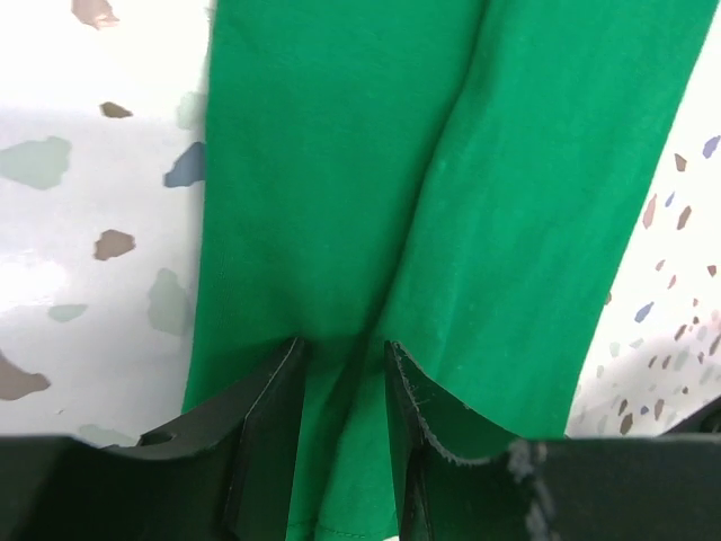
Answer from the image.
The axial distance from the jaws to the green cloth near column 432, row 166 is 51 millimetres.
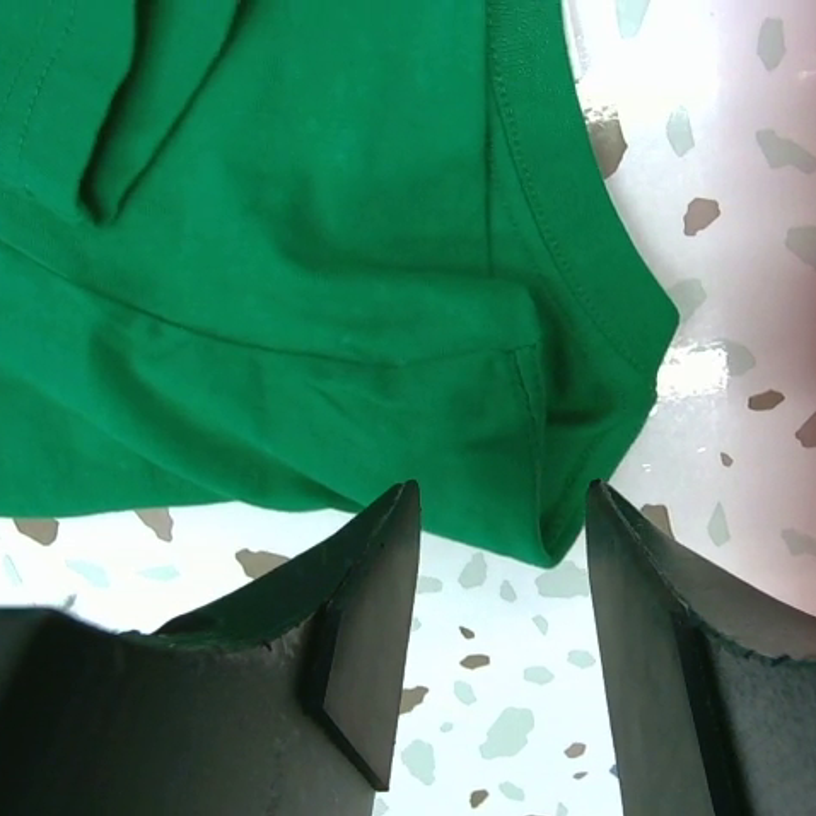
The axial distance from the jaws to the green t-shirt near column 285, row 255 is 65 millimetres.
